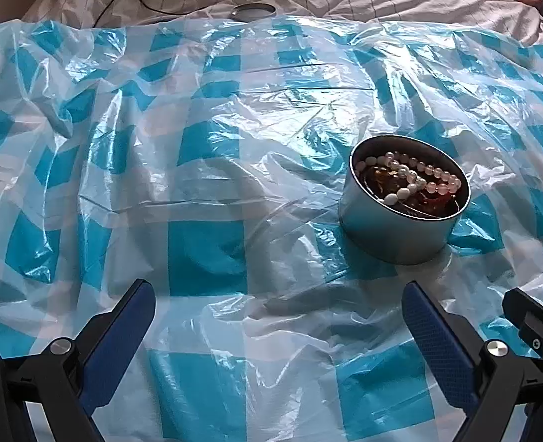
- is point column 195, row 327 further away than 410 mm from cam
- No.
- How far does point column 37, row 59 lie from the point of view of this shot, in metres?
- About 0.274 m.
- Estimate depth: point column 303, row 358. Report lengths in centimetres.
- About 17.5 cm.
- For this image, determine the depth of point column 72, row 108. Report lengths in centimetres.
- About 32.5 cm.
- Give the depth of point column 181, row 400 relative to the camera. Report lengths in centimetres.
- About 14.1 cm.
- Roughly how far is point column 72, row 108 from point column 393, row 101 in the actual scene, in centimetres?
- About 41.5 cm.
